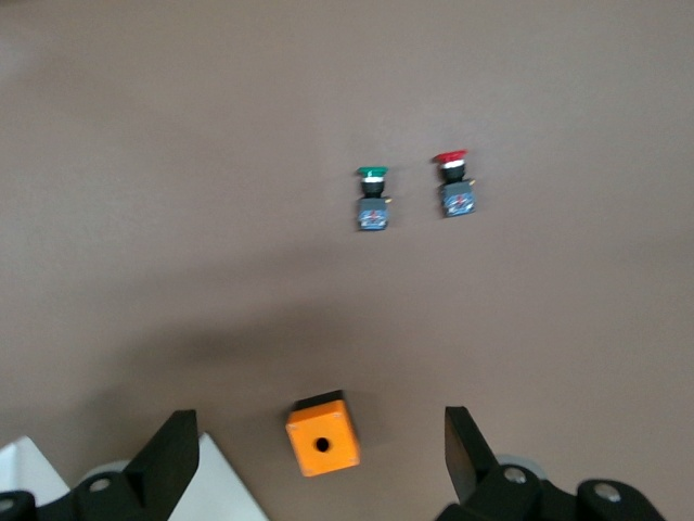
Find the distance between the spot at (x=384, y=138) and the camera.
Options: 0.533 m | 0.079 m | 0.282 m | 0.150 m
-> 0.533 m
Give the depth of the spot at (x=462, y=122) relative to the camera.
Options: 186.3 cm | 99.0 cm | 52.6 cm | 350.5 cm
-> 52.6 cm
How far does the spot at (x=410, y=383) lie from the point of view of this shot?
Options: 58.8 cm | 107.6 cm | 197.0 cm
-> 58.8 cm
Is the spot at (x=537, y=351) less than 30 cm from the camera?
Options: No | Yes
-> No
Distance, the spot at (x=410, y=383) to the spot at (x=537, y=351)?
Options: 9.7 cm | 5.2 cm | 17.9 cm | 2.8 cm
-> 17.9 cm
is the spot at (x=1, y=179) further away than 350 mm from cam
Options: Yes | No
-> Yes
